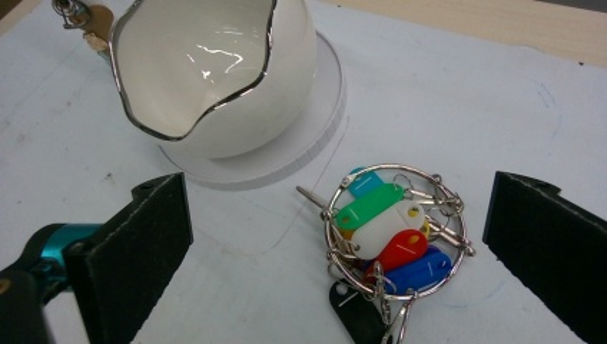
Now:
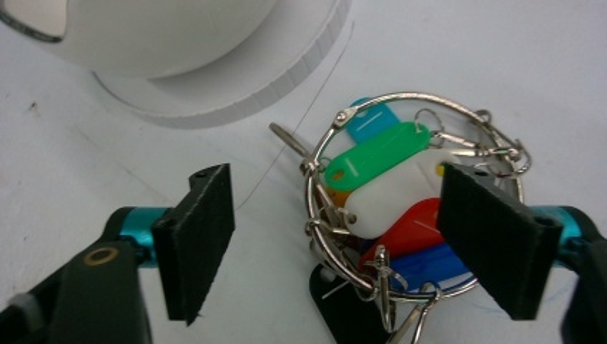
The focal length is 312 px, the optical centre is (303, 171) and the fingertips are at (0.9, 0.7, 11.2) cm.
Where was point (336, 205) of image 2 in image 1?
[345, 239]
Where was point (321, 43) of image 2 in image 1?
[328, 132]
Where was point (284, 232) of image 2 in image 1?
[308, 262]
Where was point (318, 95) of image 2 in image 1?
[327, 166]
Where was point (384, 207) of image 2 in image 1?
[377, 238]
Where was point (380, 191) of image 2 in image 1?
[373, 228]
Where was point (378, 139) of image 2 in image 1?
[370, 195]
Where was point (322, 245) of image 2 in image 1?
[338, 265]
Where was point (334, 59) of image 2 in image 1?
[336, 142]
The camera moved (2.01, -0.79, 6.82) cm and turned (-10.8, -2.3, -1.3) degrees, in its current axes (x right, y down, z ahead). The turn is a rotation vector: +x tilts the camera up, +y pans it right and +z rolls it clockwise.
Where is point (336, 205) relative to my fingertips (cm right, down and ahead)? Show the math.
In image 1: (345, 239)
Lens distortion: small
Without the rotation = (345, 239) rotated by (10.8, 2.3, 1.3) degrees = (356, 180)
Disparity in y = 180 - 205 = -25 px
Pixels from centre = 180 - 171 = 9 px
Depth = (focal length * move down - pixels from centre * move ahead) / disparity = (312 * (-0.79) - 9 * 6.82) / (-25) = (-246.48 - 61.38) / (-25) = -307.86 / (-25) = 12.3 cm
Right of the camera = (x - centre x) * depth / focal length = (336 - 303) * 12.3 / 312 = 1.3 cm
Down from the camera = (y - centre y) * depth / focal length = (205 - 171) * 12.3 / 312 = 1.3 cm
Offset = (right, down, depth) - fingertips = (1.3, 1.3, 12.3) - (0.9, 0.7, 11.2) = (0.4, 0.6, 1.1) cm
Between the fingers? maybe
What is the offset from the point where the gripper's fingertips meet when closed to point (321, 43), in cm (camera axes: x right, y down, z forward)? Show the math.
In image 1: (328, 132)
Lens distortion: small
Without the rotation = (328, 132) rotated by (10.8, 2.3, 1.3) degrees = (344, 71)
Disparity in y = 71 - 43 = 28 px
Pixels from centre = 71 - 171 = -100 px
Depth = (focal length * move down - pixels from centre * move ahead) / disparity = (312 * (-0.79) - (-100) * 6.82) / 28 = (-246.48 - (-682)) / 28 = 435.52 / 28 = 15.6 cm
Right of the camera = (x - centre x) * depth / focal length = (321 - 303) * 15.6 / 312 = 0.9 cm
Down from the camera = (y - centre y) * depth / focal length = (43 - 171) * 15.6 / 312 = -6.4 cm
Offset = (right, down, depth) - fingertips = (0.9, -6.4, 15.6) - (0.9, 0.7, 11.2) = (0.0, -7.1, 4.4) cm
Between the fingers? no
